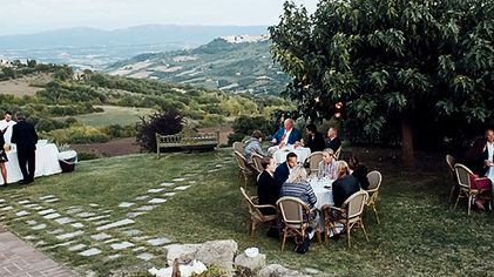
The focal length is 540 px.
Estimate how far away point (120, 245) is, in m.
8.242
